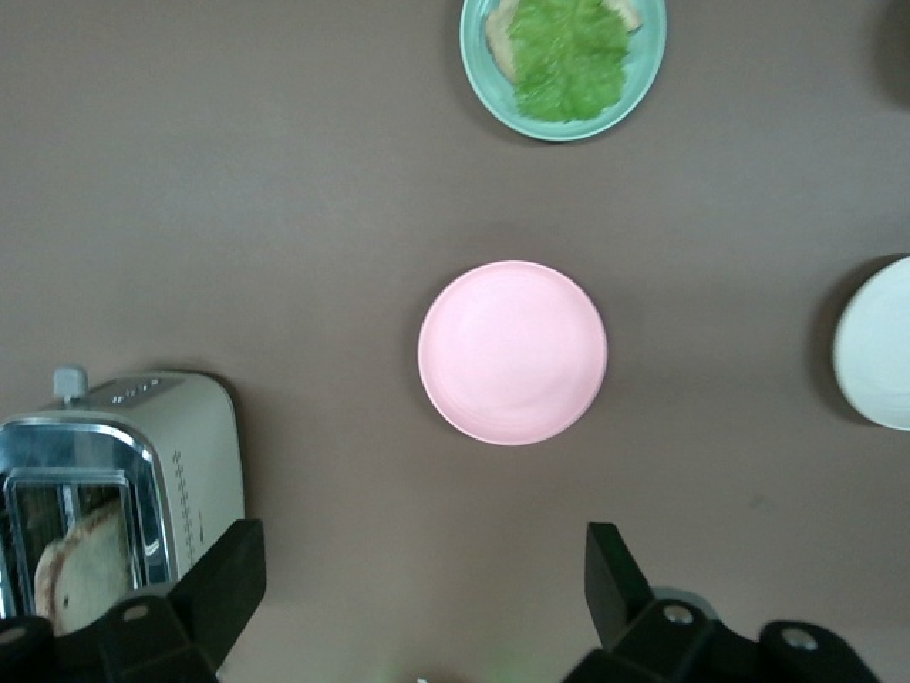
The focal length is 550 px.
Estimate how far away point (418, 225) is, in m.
0.59
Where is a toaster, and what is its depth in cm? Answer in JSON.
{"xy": [140, 447], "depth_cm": 45.2}
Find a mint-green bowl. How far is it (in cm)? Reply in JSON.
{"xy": [491, 86], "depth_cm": 54.9}
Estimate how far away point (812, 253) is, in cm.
59.6
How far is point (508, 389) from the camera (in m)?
0.62
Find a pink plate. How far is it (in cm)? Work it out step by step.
Location: (514, 337)
Edges: (447, 287), (578, 418)
Apparent size = √((578 - 447)² + (418 - 287)²) = 185 px
Actual size ≈ 20.4 cm
Depth = focal length · actual size / apparent size = 550 · 20.4 / 185 = 60.6 cm
